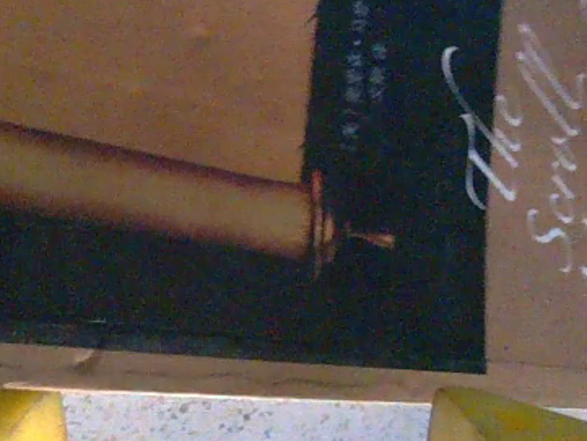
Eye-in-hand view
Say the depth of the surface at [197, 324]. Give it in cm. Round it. 9cm
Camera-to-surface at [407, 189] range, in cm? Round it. 10cm
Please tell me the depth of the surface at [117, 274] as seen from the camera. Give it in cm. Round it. 8cm
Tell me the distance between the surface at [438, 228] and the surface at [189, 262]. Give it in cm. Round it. 4cm
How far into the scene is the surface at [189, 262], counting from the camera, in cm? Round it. 9cm
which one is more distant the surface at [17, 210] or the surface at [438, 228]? the surface at [438, 228]
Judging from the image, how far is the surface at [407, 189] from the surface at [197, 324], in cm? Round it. 4cm
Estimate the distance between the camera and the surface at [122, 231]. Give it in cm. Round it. 8cm
